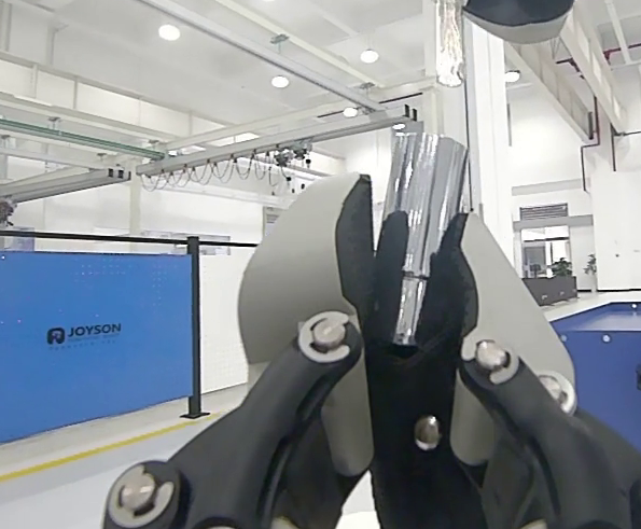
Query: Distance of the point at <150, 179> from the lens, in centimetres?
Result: About 727 cm
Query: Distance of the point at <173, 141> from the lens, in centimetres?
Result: About 729 cm
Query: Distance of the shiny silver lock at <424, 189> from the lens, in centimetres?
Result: About 12 cm
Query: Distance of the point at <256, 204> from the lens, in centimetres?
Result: About 736 cm
